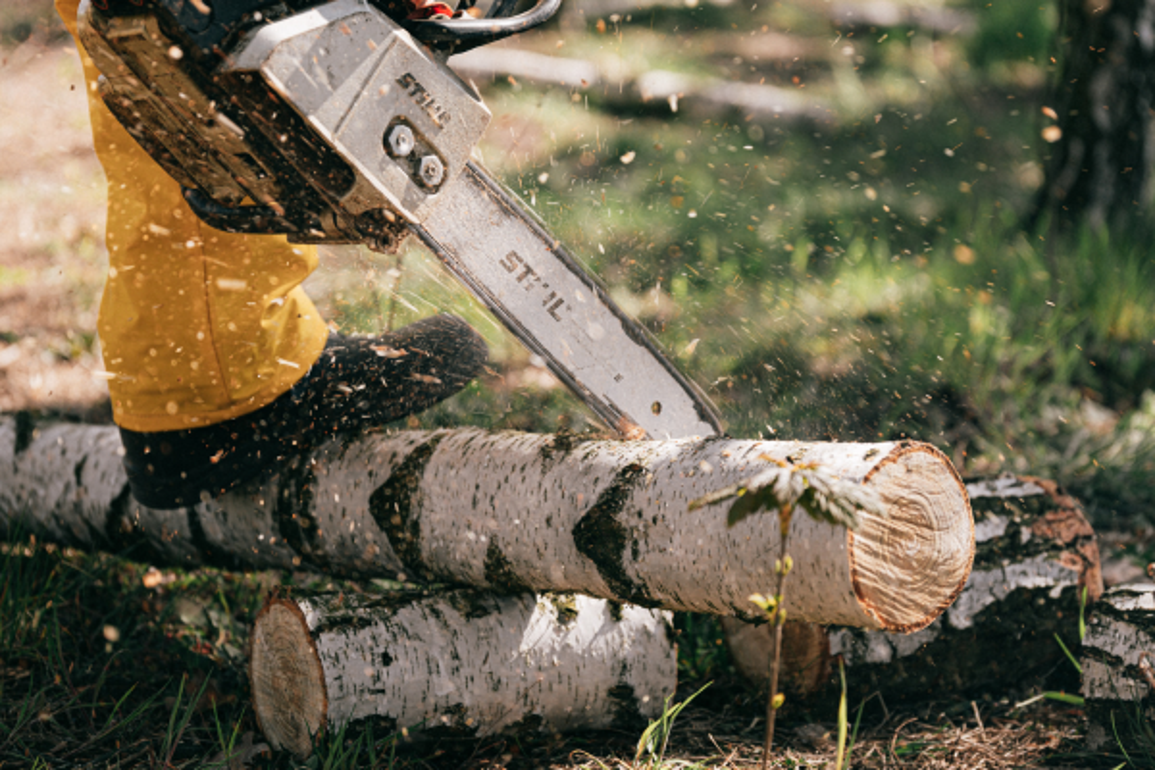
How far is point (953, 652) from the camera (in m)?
3.702
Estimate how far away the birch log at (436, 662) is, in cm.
358.1
